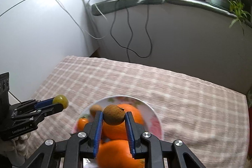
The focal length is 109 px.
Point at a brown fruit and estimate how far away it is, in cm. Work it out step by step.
Position in the image: (113, 114)
Endpoints: (114, 104), (114, 125)
Size in pixels = 125 - 104 = 21 px
Real size ≈ 2.5 cm
Distance = focal length * real size / size in pixels = 109 * 2.5 / 21 = 13.0 cm
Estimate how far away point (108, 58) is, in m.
0.787
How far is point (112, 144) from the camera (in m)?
0.136
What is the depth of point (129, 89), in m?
0.290
